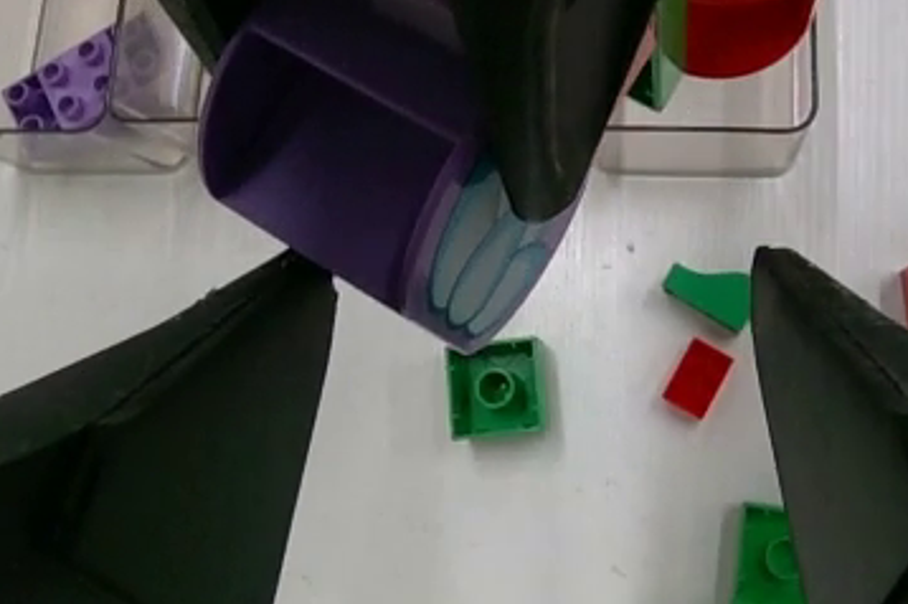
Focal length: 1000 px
[INFO] the green brick at pixel 495,387 left/right of gripper: Left
[INFO] axial distance tip to the green brick at pixel 495,387: 74 mm
